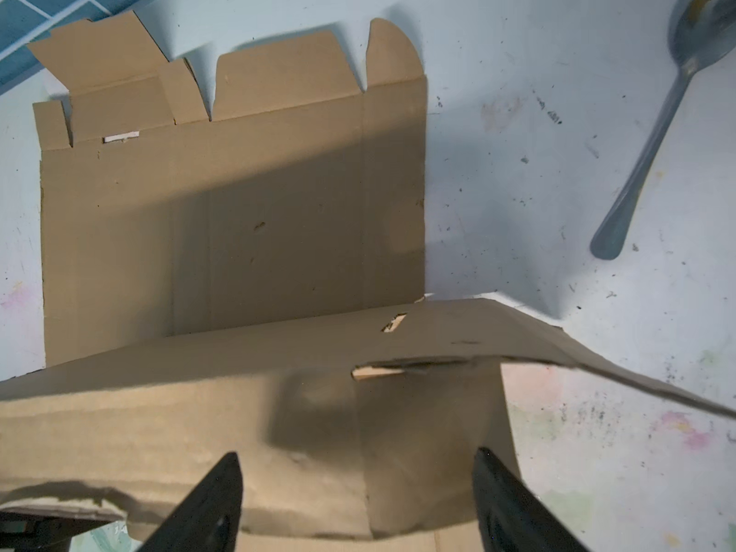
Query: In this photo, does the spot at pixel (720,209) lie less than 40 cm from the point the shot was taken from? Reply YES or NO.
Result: YES
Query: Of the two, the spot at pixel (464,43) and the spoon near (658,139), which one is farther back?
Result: The more distant is the spot at pixel (464,43).
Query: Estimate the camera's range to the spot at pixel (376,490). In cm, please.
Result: Looks like 9.4 cm.
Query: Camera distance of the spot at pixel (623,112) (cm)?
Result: Depth: 22.3 cm.
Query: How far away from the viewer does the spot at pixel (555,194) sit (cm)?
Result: I'd estimate 23.2 cm.
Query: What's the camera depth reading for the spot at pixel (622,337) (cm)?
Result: Close to 22.0 cm.
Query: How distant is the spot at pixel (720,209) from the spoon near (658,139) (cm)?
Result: 5.5 cm
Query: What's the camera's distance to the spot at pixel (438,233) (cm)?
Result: About 25.4 cm from the camera.
